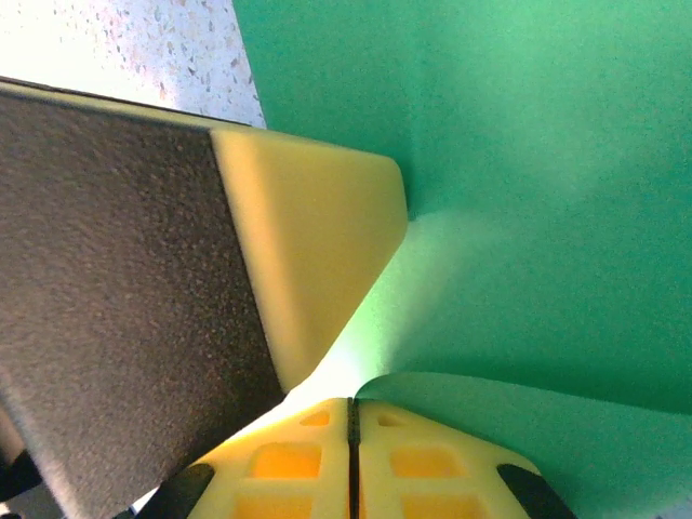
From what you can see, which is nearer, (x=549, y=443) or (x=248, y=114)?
(x=549, y=443)

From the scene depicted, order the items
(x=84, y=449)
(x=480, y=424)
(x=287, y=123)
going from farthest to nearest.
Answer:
(x=287, y=123) > (x=480, y=424) > (x=84, y=449)

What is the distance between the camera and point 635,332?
6.0cm

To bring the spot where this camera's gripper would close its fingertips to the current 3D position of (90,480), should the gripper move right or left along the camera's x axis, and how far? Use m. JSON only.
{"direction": "left", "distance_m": 0.033}

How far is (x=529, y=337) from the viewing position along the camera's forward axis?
0.071 meters

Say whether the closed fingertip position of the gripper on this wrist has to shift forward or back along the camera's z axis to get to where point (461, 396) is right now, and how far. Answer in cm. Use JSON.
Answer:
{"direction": "back", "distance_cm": 1.7}

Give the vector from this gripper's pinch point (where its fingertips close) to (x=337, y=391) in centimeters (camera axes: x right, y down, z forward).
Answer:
(-0.4, -0.1, 1.9)

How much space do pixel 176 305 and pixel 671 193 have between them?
63 millimetres

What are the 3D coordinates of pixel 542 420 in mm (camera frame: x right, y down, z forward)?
(30, 24, 65)

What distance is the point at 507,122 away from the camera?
0.065 m

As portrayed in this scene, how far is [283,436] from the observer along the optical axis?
0.235ft

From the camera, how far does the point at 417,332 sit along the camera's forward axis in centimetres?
8.7

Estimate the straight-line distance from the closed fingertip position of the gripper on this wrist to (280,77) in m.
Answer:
0.080

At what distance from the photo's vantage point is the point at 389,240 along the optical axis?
0.243ft

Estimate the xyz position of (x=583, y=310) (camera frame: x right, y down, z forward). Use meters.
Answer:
(0.036, 0.007, 0.064)

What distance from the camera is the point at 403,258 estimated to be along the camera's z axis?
0.086m

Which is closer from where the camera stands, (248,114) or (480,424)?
(480,424)

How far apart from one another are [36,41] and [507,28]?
261 millimetres

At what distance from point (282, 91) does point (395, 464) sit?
0.269 ft

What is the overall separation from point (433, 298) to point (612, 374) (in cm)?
3.2

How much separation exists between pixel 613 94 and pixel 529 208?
0.019m

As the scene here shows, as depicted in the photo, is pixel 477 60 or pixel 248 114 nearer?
pixel 477 60

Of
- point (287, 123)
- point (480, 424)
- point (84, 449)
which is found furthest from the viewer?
point (287, 123)

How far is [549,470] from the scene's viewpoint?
0.064 m

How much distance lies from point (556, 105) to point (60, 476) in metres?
0.082

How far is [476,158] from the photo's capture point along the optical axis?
70mm

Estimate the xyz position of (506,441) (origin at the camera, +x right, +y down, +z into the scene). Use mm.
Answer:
(26, 29, 68)
